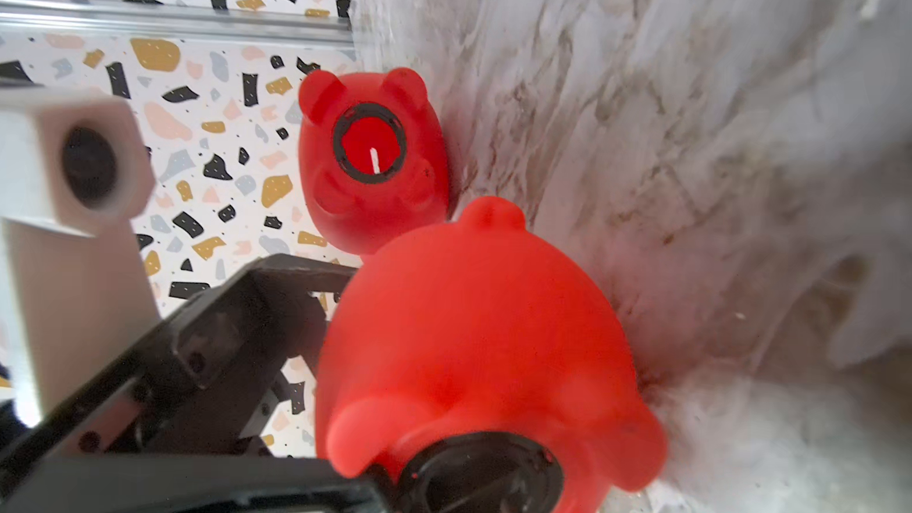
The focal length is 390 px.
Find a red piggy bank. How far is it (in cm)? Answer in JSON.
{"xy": [477, 389], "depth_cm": 8.6}
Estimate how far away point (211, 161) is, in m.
0.65
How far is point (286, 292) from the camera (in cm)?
17.8
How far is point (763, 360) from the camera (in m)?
0.09
